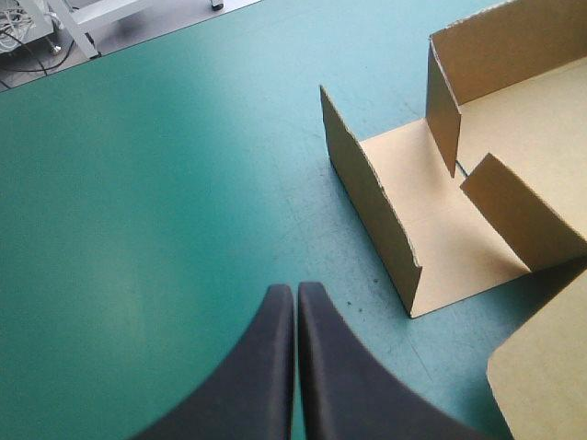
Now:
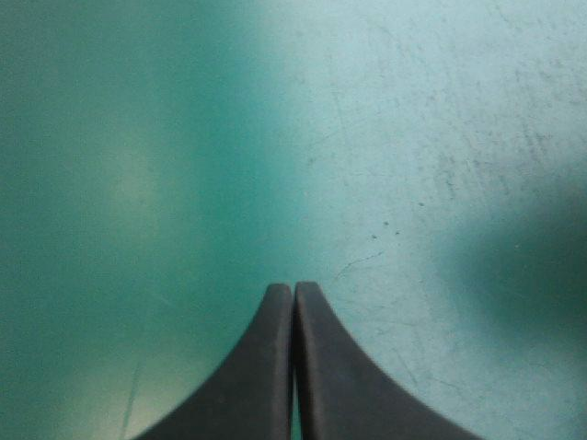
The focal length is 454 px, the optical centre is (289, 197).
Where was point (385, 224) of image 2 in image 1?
[349, 304]
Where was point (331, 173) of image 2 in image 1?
[295, 266]
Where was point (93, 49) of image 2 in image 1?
[77, 198]
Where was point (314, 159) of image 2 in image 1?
[278, 257]
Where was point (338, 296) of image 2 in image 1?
hidden
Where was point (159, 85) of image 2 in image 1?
[138, 217]
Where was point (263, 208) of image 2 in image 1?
[241, 309]
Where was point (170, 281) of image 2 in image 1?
[167, 393]
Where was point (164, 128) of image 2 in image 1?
[146, 254]
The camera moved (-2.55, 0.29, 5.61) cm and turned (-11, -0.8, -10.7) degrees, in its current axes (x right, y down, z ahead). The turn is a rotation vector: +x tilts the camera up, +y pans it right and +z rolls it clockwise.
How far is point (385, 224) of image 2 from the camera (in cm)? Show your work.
In image 1: (349, 304)
Lens distortion: small
Corrected for the turn = (349, 304) rotated by (11, 0.8, 10.7) degrees = (341, 225)
Shift in x = 341 - 385 = -44 px
Pixels from centre = 341 - 289 = 52 px
Depth = (focal length * move right - pixels from centre * move ahead) / shift = (454 * (-2.55) - 52 * 5.61) / (-44) = (-1157.7 - 291.72) / (-44) = -1449.42 / (-44) = 32.9 cm
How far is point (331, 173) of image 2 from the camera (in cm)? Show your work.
In image 1: (295, 266)
Lens distortion: small
Corrected for the turn = (295, 266) rotated by (11, 0.8, 10.7) degrees = (297, 179)
Shift in x = 297 - 331 = -34 px
Pixels from centre = 297 - 289 = 8 px
Depth = (focal length * move right - pixels from centre * move ahead) / shift = (454 * (-2.55) - 8 * 5.61) / (-34) = (-1157.7 - 44.88) / (-34) = -1202.58 / (-34) = 35.4 cm
